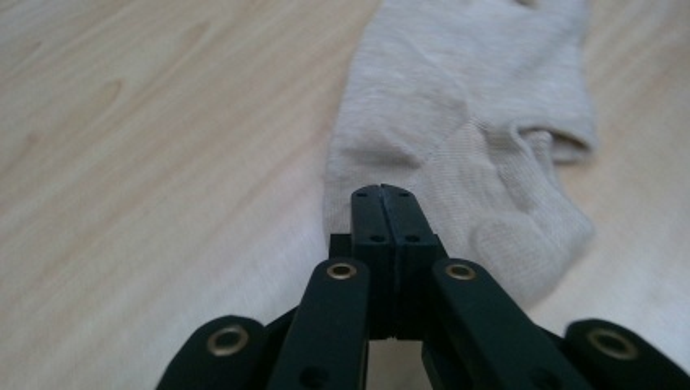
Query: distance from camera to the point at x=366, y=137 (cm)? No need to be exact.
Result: ~12 cm
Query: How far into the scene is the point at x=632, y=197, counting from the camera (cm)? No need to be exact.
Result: ~11 cm
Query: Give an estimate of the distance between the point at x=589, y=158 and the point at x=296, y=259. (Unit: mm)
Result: ~103 mm
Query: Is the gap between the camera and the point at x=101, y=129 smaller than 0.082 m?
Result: Nope
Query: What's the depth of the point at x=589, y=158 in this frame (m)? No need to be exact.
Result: ~0.12 m
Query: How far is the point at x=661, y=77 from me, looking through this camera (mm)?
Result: ~129 mm
